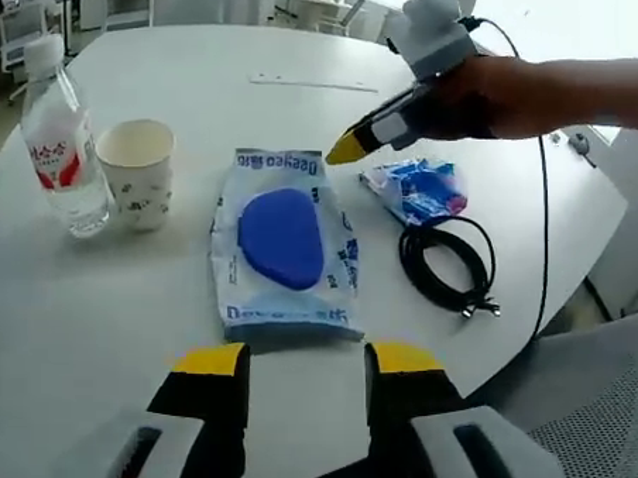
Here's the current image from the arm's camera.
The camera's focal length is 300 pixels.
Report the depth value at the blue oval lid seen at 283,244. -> 0.258 m.
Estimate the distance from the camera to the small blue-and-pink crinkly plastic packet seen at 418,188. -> 0.357 m.
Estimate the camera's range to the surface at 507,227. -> 0.385 m.
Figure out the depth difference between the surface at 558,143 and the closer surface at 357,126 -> 0.725 m.
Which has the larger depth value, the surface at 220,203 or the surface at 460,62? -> The surface at 220,203.
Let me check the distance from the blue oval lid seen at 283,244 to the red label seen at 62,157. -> 0.196 m.
